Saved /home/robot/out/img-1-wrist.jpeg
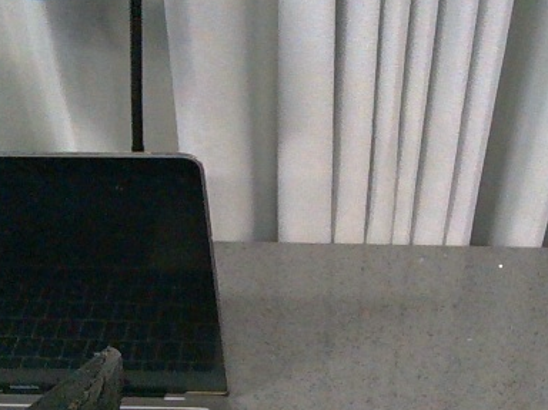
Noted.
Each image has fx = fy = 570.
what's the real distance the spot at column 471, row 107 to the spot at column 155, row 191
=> ~13.7 in
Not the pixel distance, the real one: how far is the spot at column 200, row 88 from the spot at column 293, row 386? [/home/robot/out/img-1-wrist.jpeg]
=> About 11.3 in apart.
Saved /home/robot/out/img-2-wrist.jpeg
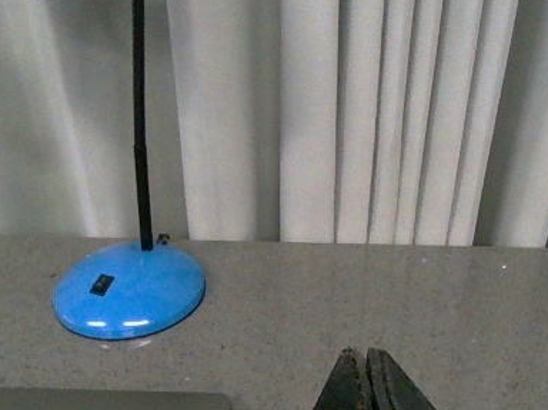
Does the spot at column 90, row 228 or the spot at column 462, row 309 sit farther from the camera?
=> The more distant is the spot at column 90, row 228.
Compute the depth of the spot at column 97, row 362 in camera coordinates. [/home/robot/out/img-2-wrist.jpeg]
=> Looks like 18.2 in.
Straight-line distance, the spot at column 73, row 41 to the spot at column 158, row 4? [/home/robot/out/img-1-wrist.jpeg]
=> I get 3.4 in.
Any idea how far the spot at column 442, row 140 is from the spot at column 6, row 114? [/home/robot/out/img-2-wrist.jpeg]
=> ~17.9 in
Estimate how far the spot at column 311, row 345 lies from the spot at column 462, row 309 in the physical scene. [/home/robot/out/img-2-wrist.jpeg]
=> I get 5.9 in.
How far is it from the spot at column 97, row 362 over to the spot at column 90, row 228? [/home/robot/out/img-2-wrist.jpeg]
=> It comes to 8.5 in.
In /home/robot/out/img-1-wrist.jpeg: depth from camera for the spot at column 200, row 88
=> Roughly 21.5 in.
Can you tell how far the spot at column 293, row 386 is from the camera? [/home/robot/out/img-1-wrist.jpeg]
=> About 17.2 in.
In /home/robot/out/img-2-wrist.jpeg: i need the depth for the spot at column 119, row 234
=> 25.4 in, roughly.
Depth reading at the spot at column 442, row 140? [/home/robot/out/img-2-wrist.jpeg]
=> The spot at column 442, row 140 sits about 21.8 in away.
